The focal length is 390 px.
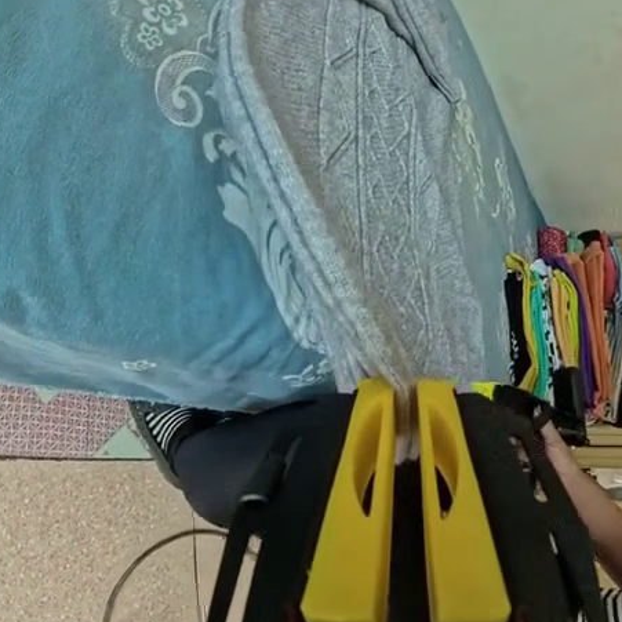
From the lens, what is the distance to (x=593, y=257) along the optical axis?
0.784 meters

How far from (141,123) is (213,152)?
50 millimetres

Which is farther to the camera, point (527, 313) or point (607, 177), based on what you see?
point (607, 177)

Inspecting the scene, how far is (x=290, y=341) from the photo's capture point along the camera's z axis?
0.905 ft

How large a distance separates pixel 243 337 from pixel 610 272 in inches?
60.21

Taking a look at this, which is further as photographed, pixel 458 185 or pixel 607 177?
pixel 607 177

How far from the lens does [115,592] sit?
550 mm

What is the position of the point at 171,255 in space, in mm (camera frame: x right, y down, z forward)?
(-74, -30, 203)

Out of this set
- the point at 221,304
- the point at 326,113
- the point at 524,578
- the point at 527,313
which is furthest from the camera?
the point at 527,313

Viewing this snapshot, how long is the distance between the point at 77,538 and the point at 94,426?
7.58 inches

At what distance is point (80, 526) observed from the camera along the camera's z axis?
54.5 cm

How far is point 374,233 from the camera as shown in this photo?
35.1 centimetres

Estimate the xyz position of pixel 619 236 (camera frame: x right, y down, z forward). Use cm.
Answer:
(153.2, -47.0, 156.0)

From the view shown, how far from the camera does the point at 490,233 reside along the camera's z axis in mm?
763

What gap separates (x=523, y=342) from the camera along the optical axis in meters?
0.759

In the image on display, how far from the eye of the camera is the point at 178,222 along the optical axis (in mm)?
207

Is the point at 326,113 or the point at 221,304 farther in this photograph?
the point at 326,113

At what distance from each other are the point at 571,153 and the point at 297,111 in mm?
1383

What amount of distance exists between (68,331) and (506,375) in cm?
76.7

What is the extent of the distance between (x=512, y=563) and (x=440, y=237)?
45.5 centimetres

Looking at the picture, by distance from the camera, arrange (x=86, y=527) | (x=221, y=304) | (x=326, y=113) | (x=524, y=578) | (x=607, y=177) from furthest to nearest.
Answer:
1. (x=607, y=177)
2. (x=86, y=527)
3. (x=326, y=113)
4. (x=221, y=304)
5. (x=524, y=578)

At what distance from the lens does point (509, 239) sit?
3.053ft

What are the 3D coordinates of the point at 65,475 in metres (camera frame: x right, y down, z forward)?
(-0.425, 0.240, 0.551)
